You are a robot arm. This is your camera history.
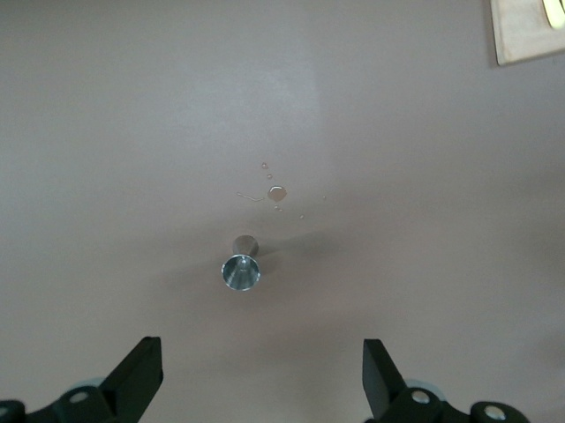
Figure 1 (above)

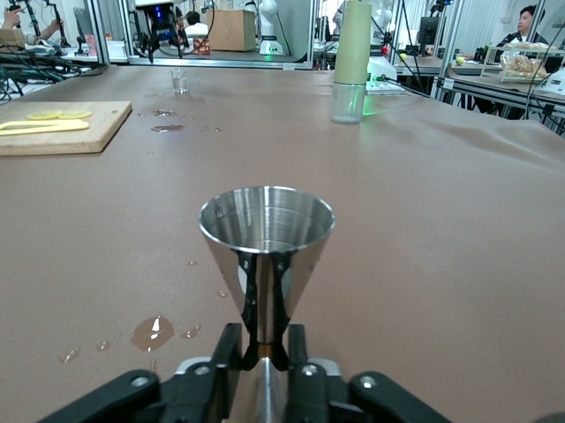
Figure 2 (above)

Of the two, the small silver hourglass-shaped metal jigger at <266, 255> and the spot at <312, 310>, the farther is the spot at <312, 310>.
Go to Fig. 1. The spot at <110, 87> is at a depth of 48.1 cm.
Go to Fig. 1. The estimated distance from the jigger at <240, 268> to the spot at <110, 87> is 31.7 cm.
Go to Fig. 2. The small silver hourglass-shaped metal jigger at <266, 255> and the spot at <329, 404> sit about 4.8 cm from each other.
